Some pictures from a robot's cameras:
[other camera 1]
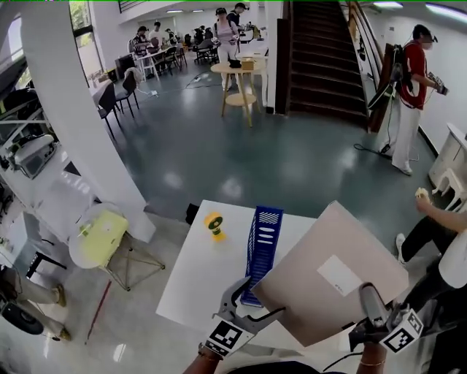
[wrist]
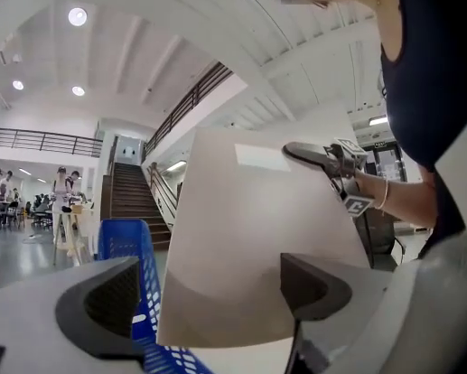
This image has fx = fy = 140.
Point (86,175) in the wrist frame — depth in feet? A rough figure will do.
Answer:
12 feet
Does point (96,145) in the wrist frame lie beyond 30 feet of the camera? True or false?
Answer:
false
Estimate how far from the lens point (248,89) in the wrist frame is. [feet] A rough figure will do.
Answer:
6 feet
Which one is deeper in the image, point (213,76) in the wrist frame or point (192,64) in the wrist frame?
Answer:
point (192,64) in the wrist frame
